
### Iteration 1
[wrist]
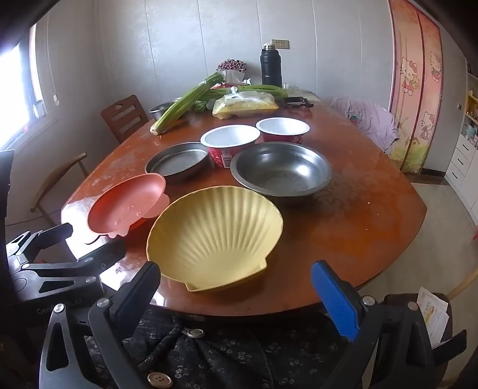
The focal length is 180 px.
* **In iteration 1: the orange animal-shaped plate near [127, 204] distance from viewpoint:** 11.2 inches
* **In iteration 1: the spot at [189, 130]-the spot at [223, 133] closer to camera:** The spot at [223, 133]

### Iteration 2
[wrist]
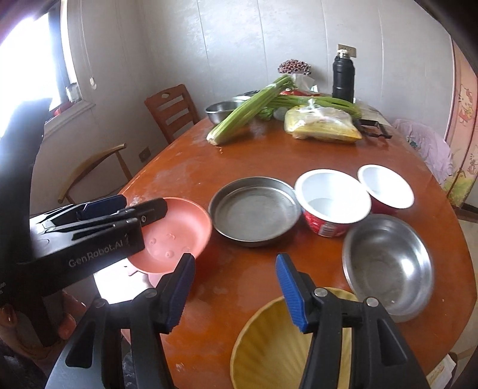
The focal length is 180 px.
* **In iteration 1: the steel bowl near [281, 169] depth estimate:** 11.8 inches

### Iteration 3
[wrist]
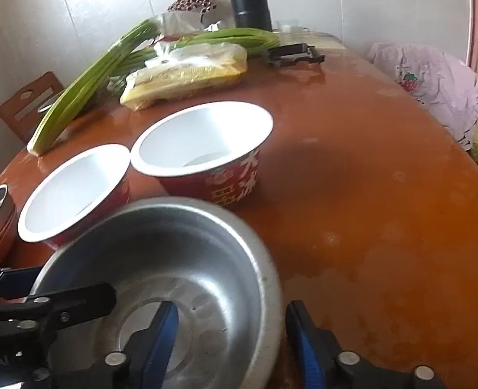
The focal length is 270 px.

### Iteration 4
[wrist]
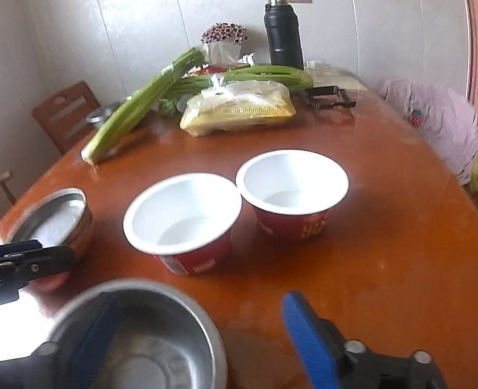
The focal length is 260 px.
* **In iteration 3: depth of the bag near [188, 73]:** 15.3 inches
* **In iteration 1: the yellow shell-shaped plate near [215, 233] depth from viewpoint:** 8.5 inches
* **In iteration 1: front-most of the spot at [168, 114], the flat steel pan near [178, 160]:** The flat steel pan near [178, 160]
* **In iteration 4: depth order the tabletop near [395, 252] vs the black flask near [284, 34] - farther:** The black flask
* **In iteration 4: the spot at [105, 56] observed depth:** 42.7 inches
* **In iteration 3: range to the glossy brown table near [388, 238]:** 6.3 inches
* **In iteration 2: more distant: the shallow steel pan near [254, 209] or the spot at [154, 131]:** The spot at [154, 131]
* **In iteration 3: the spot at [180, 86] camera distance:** 15.4 inches
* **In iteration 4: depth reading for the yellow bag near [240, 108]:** 18.0 inches
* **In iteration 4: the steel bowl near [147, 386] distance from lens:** 5.6 inches
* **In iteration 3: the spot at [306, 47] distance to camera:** 20.7 inches
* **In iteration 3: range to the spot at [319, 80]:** 16.1 inches
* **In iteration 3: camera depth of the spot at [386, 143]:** 9.7 inches
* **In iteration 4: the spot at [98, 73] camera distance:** 44.9 inches
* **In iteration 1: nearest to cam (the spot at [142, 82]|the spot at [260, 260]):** The spot at [260, 260]
